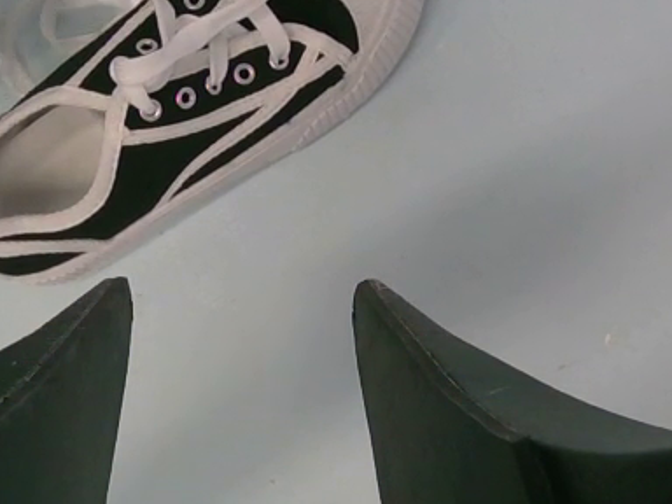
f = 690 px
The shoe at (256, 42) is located 0.160 meters from the end effector's fingertips.
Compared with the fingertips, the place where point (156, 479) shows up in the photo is lower.
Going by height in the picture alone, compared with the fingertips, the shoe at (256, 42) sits higher.
